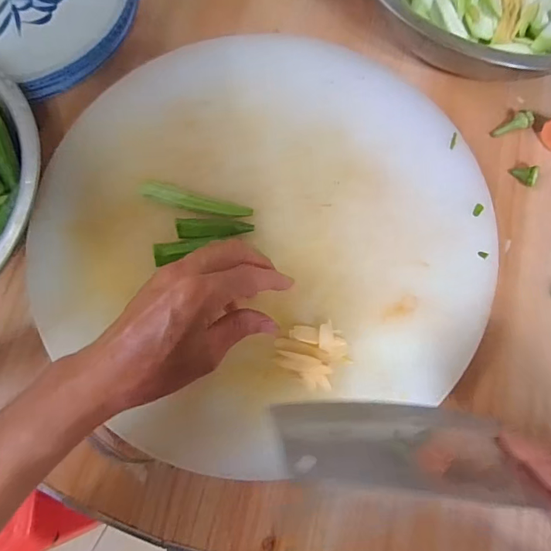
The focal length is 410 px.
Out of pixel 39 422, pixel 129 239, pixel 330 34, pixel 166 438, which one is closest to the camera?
pixel 39 422

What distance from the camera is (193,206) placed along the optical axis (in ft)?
1.201

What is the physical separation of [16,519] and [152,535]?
1.222 feet

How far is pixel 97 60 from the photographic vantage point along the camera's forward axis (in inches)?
16.69

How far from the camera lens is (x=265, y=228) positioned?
37.0 cm

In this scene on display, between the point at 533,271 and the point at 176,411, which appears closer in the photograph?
the point at 176,411

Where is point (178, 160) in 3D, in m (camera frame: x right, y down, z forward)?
(-0.094, -0.111, 0.394)

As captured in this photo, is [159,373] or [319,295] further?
[319,295]

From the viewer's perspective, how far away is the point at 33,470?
24.4 cm

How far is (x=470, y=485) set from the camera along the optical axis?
1.123 feet

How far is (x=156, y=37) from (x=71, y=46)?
9.6 cm

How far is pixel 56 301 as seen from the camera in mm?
351

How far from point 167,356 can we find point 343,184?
23.1 cm

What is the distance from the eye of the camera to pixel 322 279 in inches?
14.26

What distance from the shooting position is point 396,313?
35.5 cm

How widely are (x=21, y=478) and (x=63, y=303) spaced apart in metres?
0.149

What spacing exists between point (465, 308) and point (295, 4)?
0.392 metres

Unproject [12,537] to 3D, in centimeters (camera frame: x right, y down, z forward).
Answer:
(-36.8, 36.6, 57.0)

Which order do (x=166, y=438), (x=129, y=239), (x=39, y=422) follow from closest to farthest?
(x=39, y=422) → (x=166, y=438) → (x=129, y=239)

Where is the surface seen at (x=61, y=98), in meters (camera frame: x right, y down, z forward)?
(-0.228, -0.188, 0.434)

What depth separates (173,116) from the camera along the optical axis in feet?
1.321

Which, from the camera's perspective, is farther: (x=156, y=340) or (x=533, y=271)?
(x=533, y=271)

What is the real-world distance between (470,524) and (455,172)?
30.7 centimetres
